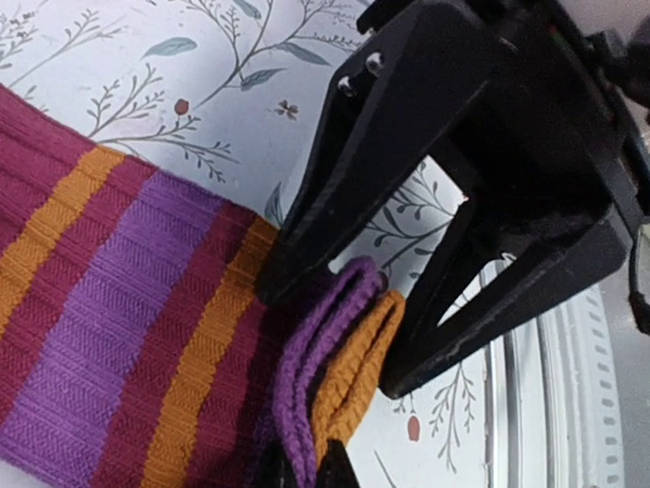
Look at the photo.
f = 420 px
- Distance of point 142,314 from the lens in cm? Answer in JSON.
- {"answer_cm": 9.0}
- Would you say point 413,480 lies more than 30 cm from where the camera is? Answer in JSON.
- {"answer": false}
- Tell me if point 108,471 is nearer to the camera than 3.7 cm. Answer in JSON.
- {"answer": false}
- Can you tell if point 406,69 is more than 3.6 cm away from the camera? Answer in JSON.
- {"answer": true}
